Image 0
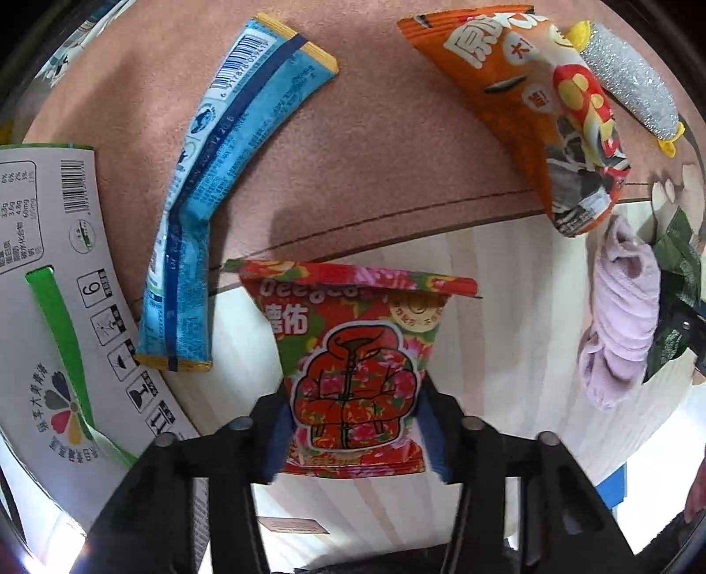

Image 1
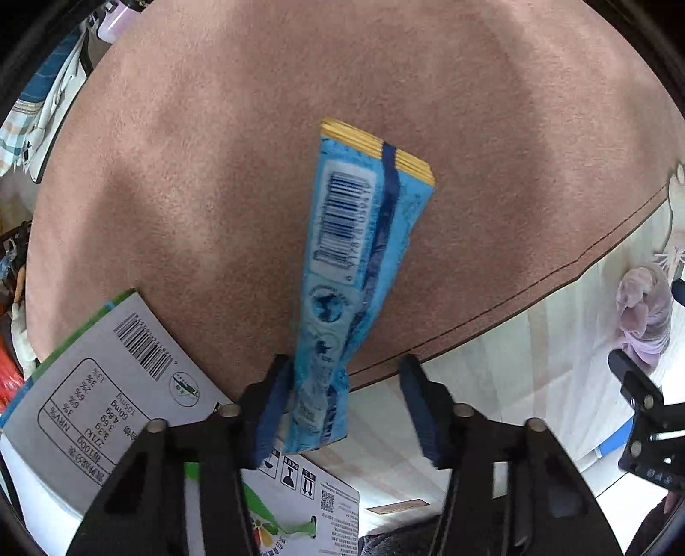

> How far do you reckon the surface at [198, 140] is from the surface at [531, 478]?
0.156 m
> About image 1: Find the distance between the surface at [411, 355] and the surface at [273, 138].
0.108 m
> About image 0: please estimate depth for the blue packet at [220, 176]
0.083 m
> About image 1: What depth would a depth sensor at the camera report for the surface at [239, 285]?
0.109 m
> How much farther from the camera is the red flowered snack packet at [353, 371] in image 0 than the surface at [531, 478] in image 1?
0.052 m
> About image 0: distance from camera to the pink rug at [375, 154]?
0.085 m
